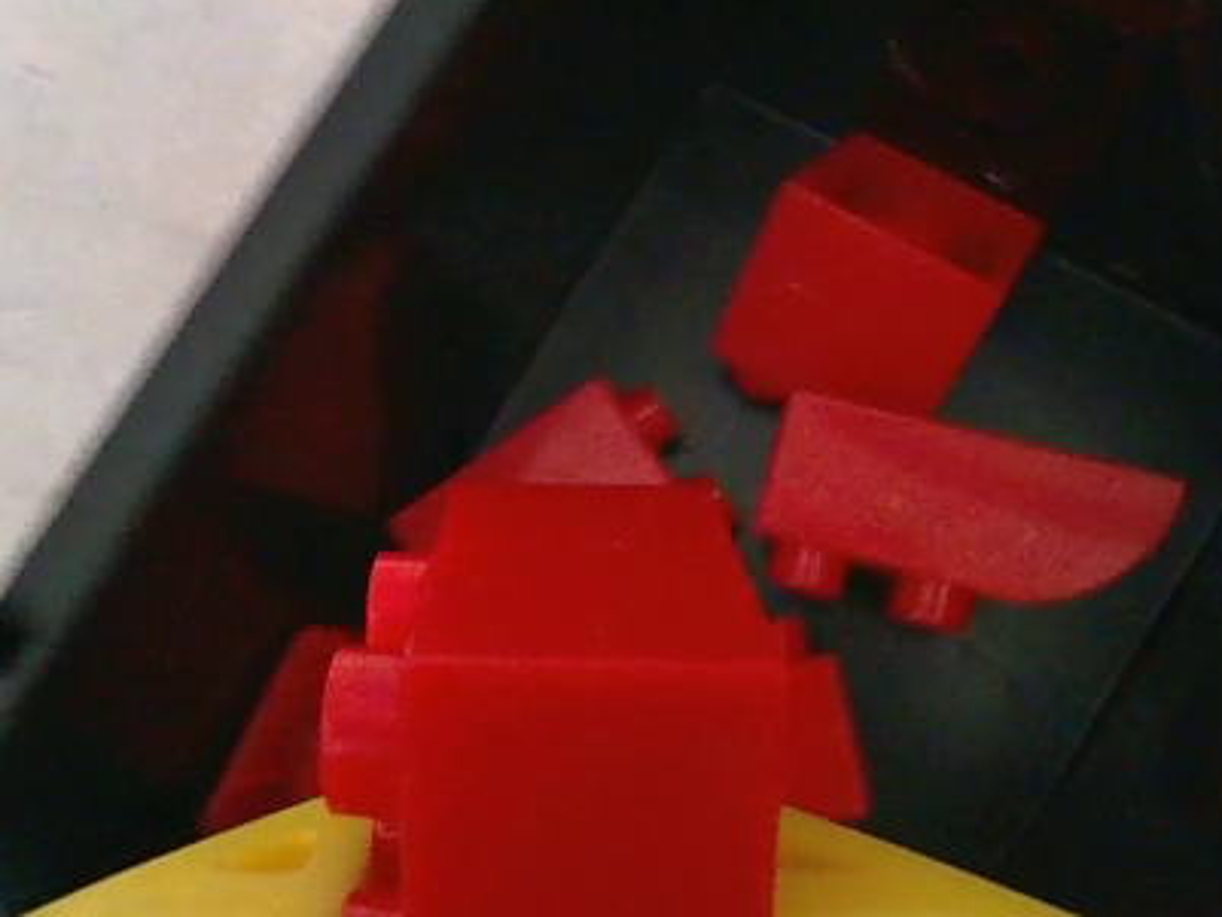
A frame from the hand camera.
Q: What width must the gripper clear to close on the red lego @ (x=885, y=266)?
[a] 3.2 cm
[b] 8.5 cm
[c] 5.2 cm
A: a
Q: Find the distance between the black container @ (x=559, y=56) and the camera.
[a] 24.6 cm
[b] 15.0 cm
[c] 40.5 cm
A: b
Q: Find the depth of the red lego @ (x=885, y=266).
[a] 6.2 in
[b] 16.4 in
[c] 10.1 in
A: a
